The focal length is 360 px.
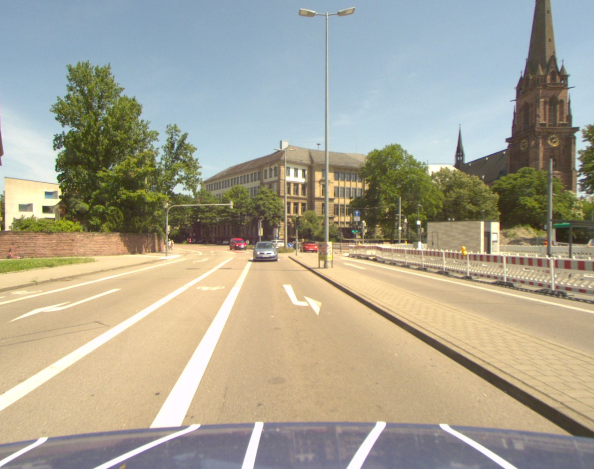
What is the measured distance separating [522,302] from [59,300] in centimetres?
1299

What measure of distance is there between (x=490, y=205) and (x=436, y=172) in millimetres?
11904

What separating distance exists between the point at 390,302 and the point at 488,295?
4.37 meters

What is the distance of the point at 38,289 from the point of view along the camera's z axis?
1232 centimetres

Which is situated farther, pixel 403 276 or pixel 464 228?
pixel 464 228

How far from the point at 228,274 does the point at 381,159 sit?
211 feet

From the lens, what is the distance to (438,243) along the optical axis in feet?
88.5

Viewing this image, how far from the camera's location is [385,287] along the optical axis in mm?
11225

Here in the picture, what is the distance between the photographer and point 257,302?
9.44 m

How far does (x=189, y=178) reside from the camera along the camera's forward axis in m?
40.5

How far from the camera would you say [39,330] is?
652cm

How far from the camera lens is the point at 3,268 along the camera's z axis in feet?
56.0

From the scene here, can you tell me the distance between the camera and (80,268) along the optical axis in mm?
19296

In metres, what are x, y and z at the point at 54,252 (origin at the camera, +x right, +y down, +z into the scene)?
(-20.60, 1.51, 28.46)

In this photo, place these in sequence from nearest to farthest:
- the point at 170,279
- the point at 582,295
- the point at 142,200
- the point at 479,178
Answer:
the point at 582,295, the point at 170,279, the point at 142,200, the point at 479,178

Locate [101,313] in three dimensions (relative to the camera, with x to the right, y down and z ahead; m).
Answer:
(-4.72, 1.89, 8.15)

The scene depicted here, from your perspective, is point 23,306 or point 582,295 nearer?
point 23,306

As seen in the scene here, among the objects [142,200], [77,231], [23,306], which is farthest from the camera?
[142,200]

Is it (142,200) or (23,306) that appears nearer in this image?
(23,306)

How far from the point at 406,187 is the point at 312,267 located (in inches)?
2244

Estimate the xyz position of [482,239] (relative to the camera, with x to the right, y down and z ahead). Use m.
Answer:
(11.89, 0.34, 24.89)

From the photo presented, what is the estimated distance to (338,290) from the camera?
1112 centimetres

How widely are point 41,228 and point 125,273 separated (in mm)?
15896
